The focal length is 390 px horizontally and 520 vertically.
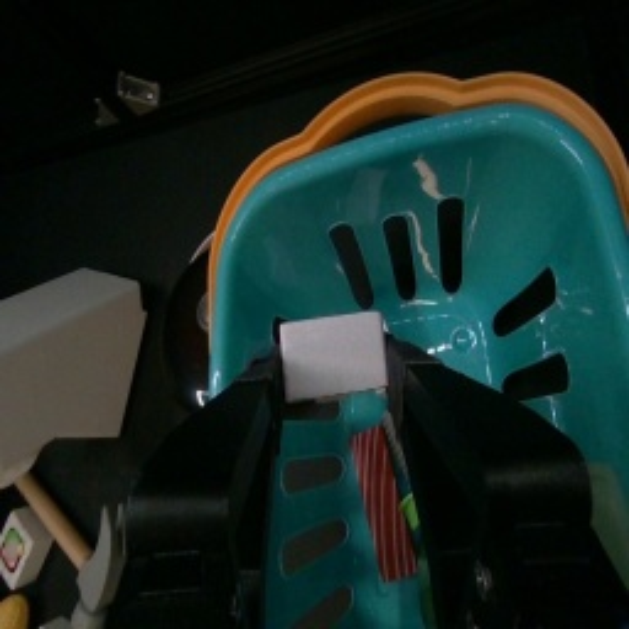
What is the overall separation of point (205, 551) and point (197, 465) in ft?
0.040

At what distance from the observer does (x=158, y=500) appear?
0.071 meters

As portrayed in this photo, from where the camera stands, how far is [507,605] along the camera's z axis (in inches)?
2.65

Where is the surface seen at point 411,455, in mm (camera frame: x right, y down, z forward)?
(29, 33, 118)

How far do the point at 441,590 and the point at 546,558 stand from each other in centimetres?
3.9

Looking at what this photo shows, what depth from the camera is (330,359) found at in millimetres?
135

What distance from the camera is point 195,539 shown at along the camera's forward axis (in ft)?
0.230

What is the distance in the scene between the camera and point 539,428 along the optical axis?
81 mm

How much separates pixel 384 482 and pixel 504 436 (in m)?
0.194

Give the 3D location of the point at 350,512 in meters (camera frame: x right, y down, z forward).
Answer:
(0.023, 0.105, 0.269)

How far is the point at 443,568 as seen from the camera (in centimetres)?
10.0

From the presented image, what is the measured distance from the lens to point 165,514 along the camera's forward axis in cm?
7.0

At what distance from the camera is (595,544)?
0.230ft

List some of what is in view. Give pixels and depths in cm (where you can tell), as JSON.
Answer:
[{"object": "teal basket", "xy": [455, 234]}, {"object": "white sushi block", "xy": [332, 355], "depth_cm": 13.5}]
